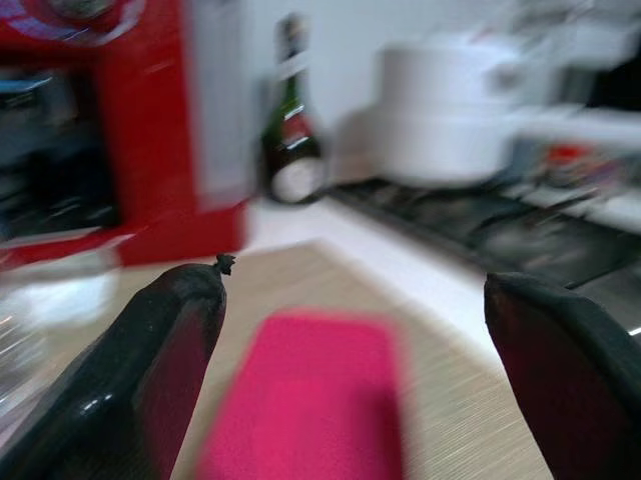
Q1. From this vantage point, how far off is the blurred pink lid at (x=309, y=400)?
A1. The z-distance from the camera to the blurred pink lid at (x=309, y=400) is 0.145 meters.

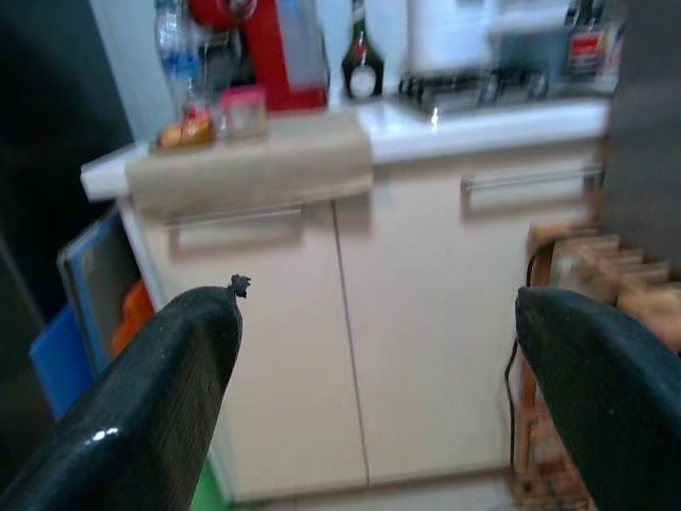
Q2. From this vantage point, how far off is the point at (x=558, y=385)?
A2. The z-distance from the camera to the point at (x=558, y=385) is 0.086 meters.

